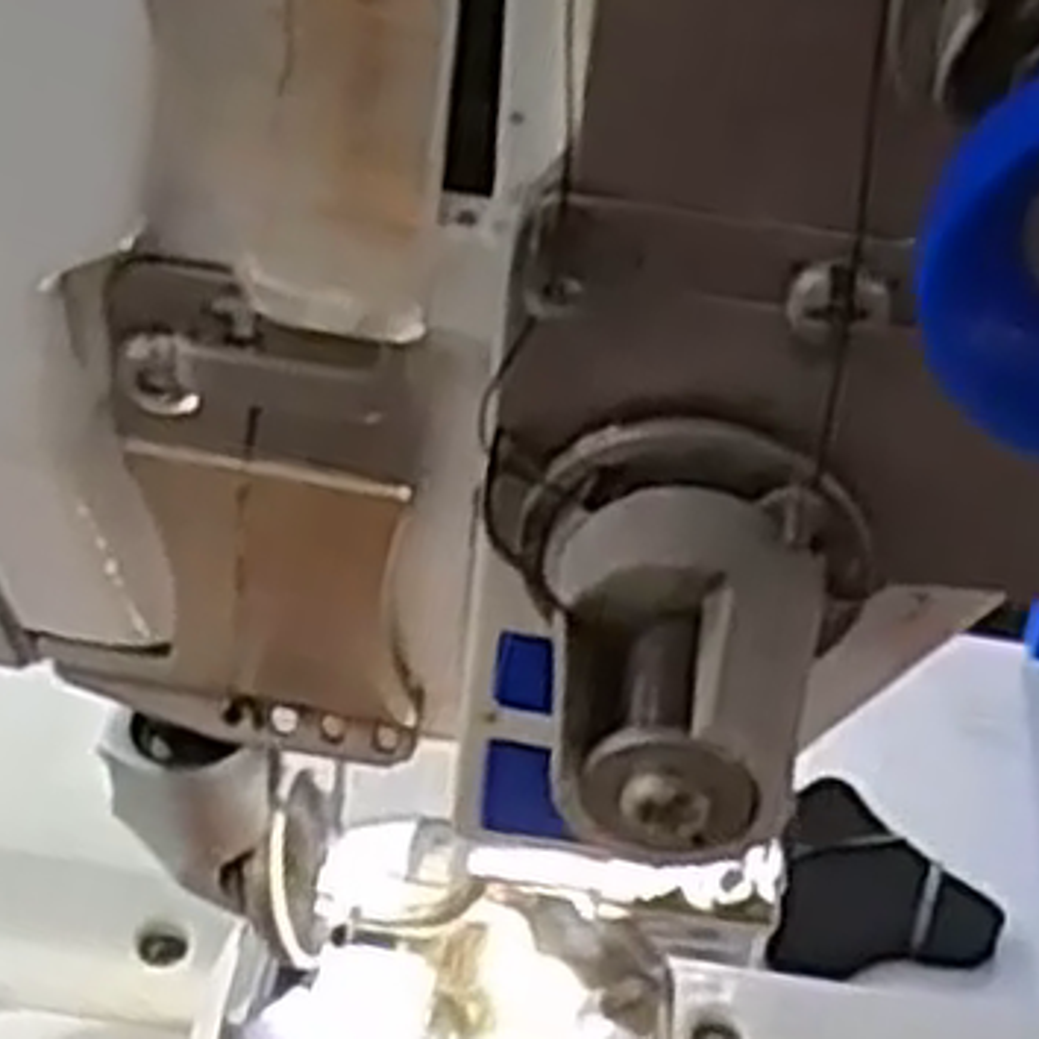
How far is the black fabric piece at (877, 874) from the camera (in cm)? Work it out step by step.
Edge pixels: (777, 918), (1004, 918)
Actual size ≈ 6.5 cm
Size in the image = 1004 - 777 = 227 px
Focal length ≈ 1980 px
Depth = focal length · actual size / size in the image = 1980 · 6.5 / 227 = 56.7 cm
